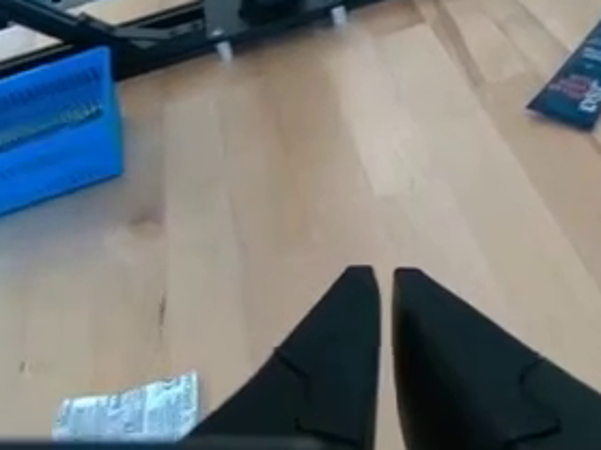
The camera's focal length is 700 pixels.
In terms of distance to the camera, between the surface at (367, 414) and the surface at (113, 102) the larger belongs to the surface at (113, 102).
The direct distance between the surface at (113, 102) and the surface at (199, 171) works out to 0.089 metres.
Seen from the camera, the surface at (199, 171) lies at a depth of 0.520 metres.
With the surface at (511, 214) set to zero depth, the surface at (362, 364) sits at -0.338 metres.
